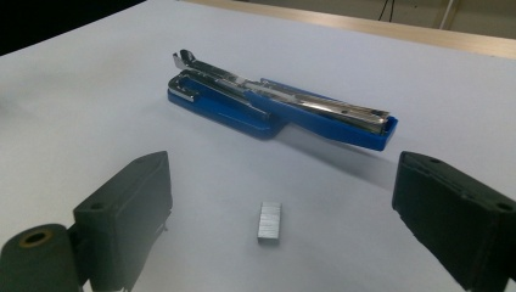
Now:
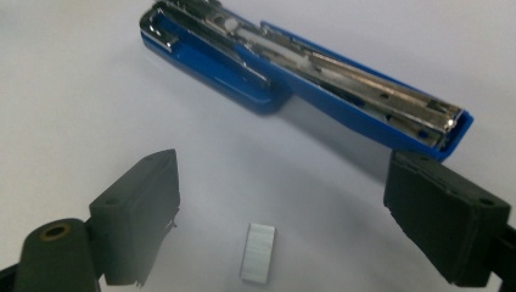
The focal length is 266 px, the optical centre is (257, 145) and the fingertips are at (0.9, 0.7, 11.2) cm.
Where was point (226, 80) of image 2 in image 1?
[235, 117]
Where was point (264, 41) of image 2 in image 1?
[264, 89]
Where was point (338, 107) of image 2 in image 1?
[316, 121]
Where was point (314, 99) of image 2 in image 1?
[301, 120]
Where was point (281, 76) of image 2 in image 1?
[277, 107]
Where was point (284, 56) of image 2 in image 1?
[278, 96]
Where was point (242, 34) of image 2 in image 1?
[248, 85]
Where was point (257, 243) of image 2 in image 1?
[268, 213]
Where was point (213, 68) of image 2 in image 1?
[225, 110]
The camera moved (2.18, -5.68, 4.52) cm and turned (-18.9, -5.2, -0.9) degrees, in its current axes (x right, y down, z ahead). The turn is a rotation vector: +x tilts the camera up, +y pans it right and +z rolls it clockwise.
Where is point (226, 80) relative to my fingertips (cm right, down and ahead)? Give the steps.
Same point in image 1: (235, 117)
Lens distortion: small
With the camera's turn undone = (235, 117) rotated by (18.9, 5.2, 0.9) degrees = (260, 22)
Shift in y = 22 − 80 = -58 px
Pixels from centre = 22 − 145 = -123 px
Depth = (focal length × move down − pixels from centre × move ahead) ÷ shift = (266 × (-5.68) − (-123) × 4.52) ÷ (-58) = (-1510.88 − (-555.96)) ÷ (-58) = -954.92 ÷ (-58) = 16.5 cm
Right of the camera = (x − centre x) × depth ÷ focal length = (226 − 257) × 16.5 ÷ 266 = -1.9 cm
Down from the camera = (y − centre y) × depth ÷ focal length = (80 − 145) × 16.5 ÷ 266 = -4.0 cm
From the fingertips = (right, down, depth) − fingertips = (-1.9, -4.0, 16.5) − (0.9, 0.7, 11.2) = (-2.8, -4.7, 5.3) cm
Between the fingers? no
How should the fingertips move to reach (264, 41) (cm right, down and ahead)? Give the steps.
Same point in image 1: (264, 89)
Lens distortion: small
With the camera's turn undone = (264, 89) rotated by (18.9, 5.2, 0.9) degrees = (293, -14)
Shift in y = -14 − 41 = -55 px
Pixels from centre = -14 − 145 = -159 px
Depth = (focal length × move down − pixels from centre × move ahead) ÷ shift = (266 × (-5.68) − (-159) × 4.52) ÷ (-55) = (-1510.88 − (-718.68)) ÷ (-55) = -792.2 ÷ (-55) = 14.4 cm
Right of the camera = (x − centre x) × depth ÷ focal length = (264 − 257) × 14.4 ÷ 266 = 0.4 cm
Down from the camera = (y − centre y) × depth ÷ focal length = (41 − 145) × 14.4 ÷ 266 = -5.6 cm
From the fingertips = (right, down, depth) − fingertips = (0.4, -5.6, 14.4) − (0.9, 0.7, 11.2) = (-0.5, -6.3, 3.2) cm
Between the fingers? no
